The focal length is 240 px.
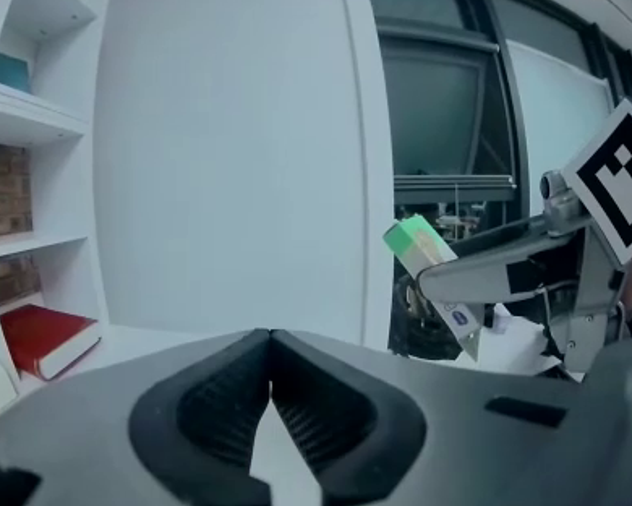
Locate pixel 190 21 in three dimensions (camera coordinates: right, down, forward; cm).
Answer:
(-44.2, -86.4, 58.5)

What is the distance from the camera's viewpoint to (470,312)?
197mm

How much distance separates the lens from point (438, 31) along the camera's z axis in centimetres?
98.6

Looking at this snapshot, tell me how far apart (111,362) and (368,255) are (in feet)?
2.58

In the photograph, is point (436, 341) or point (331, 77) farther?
point (436, 341)

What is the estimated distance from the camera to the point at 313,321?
899mm

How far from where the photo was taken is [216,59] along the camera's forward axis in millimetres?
642

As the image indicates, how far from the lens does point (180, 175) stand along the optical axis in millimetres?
725

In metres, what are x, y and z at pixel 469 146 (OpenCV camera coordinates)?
(0.985, -0.619, 1.363)

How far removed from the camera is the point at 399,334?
105.5cm

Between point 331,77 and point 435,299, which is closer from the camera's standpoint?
point 435,299

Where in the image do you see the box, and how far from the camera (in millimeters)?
(415,240), 212 millimeters

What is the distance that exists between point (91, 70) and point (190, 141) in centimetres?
39.1

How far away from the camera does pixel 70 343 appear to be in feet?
1.07

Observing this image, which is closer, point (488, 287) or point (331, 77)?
point (488, 287)

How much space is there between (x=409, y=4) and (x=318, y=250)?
5.667 feet

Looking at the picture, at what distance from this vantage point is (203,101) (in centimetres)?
67.4

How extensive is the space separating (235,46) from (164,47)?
291mm
